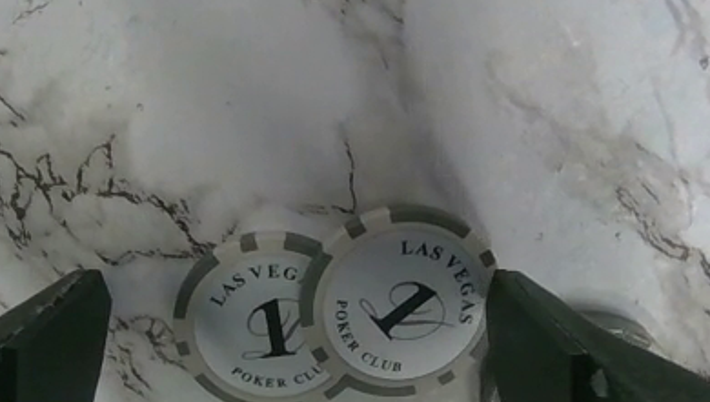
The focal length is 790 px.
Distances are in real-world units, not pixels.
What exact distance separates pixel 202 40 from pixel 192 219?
3.4 centimetres

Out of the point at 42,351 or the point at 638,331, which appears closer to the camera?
the point at 42,351

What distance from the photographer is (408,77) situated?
14.4 cm

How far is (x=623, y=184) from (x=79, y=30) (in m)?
0.105

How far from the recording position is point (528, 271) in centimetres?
15.8

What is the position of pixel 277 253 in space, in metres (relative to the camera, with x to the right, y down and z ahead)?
(-0.015, 0.010, 0.154)

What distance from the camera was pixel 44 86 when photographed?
0.142m

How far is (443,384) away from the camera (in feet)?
0.545

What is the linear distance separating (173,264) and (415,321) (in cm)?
5.0

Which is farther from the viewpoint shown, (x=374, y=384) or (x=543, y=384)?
(x=374, y=384)

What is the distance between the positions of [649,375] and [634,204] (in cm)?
6.6

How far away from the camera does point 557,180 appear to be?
15.2cm

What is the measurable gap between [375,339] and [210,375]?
0.116ft

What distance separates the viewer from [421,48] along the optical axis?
0.142 m

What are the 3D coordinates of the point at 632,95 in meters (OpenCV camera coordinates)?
(0.051, -0.019, 0.147)

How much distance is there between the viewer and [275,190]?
150mm

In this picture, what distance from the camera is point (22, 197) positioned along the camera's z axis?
14.9cm

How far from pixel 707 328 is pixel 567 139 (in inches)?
2.04

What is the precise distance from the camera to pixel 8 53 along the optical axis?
14.0cm

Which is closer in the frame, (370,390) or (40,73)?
(40,73)

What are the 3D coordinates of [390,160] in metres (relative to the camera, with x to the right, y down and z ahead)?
(0.007, -0.008, 0.149)

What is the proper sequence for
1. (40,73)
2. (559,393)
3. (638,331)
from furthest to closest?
(638,331), (40,73), (559,393)

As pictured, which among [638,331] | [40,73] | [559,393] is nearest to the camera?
[559,393]
